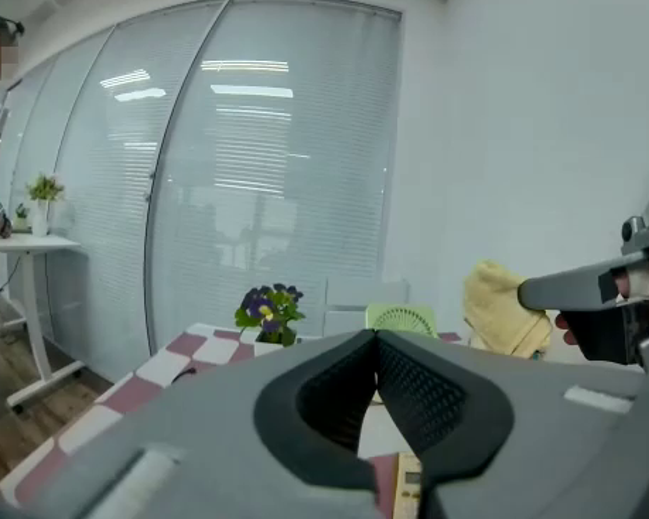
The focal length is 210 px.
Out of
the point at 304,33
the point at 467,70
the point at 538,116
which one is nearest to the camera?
the point at 538,116

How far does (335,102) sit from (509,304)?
1006 mm

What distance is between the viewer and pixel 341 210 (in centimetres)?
85.8

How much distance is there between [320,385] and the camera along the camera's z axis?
7.4 cm

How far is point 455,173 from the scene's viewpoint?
0.73 metres

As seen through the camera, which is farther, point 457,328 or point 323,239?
point 323,239

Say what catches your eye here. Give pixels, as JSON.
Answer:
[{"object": "calculator", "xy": [407, 498]}]

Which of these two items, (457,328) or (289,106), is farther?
(289,106)

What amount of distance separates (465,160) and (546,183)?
0.40 m

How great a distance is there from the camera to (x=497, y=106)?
451mm

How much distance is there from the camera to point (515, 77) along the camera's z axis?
342mm

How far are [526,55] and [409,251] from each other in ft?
2.74

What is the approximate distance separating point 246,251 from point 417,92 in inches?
41.99

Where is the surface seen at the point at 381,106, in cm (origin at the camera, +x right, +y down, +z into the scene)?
(23.2, -69.7, 79.9)

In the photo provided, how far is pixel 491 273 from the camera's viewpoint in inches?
5.75

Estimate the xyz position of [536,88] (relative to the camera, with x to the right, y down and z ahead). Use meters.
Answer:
(0.556, -0.459, 0.280)

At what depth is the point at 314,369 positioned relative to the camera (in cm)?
7.7

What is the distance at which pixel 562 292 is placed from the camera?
91mm
